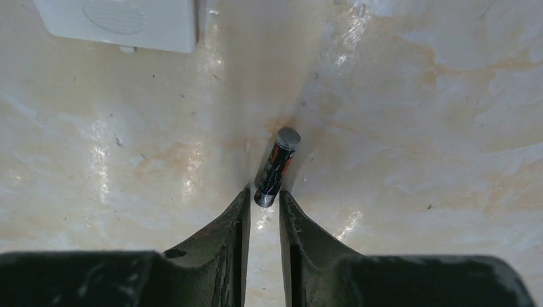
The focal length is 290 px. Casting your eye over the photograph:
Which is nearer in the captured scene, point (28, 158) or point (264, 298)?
point (28, 158)

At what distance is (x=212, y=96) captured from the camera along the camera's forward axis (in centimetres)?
11.3

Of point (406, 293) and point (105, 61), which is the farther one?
point (105, 61)

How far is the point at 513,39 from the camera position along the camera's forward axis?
0.098m

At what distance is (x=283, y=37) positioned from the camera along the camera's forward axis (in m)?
0.099

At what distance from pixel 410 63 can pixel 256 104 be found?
0.194 ft

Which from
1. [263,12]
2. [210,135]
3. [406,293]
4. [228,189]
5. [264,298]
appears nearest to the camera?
[406,293]

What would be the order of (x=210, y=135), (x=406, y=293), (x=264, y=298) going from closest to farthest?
(x=406, y=293) < (x=210, y=135) < (x=264, y=298)

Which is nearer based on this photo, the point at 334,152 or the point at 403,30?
the point at 403,30

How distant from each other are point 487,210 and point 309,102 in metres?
0.122

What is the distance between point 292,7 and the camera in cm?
9.3

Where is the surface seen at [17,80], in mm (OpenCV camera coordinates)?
(-98, -28, 110)

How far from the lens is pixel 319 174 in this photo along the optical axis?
0.140 meters

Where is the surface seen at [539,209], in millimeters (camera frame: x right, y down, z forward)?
(146, 31, 155)

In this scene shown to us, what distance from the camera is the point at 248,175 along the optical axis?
141mm

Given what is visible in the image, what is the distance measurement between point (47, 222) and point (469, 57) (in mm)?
225

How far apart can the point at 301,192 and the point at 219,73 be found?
73 mm

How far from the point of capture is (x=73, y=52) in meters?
0.103

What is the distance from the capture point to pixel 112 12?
0.093 m

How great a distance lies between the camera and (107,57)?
10.4cm

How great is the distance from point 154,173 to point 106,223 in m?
0.057

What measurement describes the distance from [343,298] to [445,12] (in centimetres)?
9.7

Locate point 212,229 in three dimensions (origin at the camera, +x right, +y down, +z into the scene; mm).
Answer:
(-19, 24, 92)
